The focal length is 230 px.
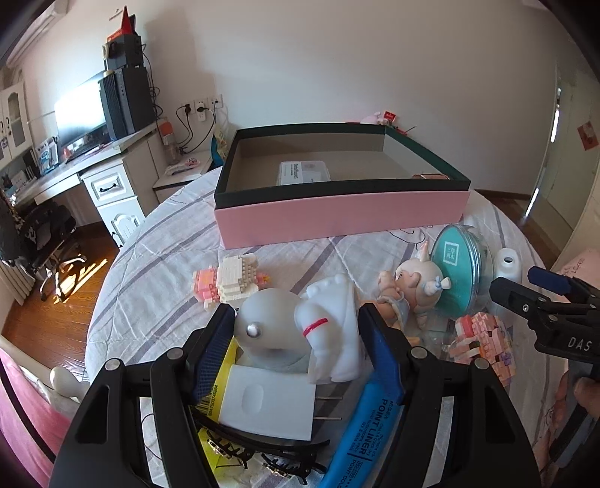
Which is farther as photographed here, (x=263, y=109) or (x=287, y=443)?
(x=263, y=109)

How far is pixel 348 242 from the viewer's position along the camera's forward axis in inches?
8.64

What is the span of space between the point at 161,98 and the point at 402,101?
152.1cm

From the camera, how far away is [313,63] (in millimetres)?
1007

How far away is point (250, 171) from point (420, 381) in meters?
0.337

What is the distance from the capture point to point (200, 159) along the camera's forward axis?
1.146 m

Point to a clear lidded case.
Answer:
(304,173)

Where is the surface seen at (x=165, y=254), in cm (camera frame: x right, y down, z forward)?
(-13.3, 0.8, 21.1)

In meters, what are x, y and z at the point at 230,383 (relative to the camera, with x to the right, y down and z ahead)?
(-0.035, 0.075, 0.107)

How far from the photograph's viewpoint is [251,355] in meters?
0.103

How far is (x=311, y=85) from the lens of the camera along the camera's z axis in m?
1.098

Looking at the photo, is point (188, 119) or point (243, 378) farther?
point (188, 119)

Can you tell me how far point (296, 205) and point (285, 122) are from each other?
1264mm

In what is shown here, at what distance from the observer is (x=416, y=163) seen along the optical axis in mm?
307

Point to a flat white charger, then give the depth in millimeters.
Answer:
(268, 407), 97 millimeters

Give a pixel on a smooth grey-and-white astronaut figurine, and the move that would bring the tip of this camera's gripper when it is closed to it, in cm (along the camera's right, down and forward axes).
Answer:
(300, 330), offset (0.3, 0.1, -3.5)

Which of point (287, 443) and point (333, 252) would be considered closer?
point (287, 443)

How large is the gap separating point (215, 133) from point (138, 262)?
109.7cm

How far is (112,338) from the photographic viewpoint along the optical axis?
138mm

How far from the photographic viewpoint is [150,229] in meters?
0.244
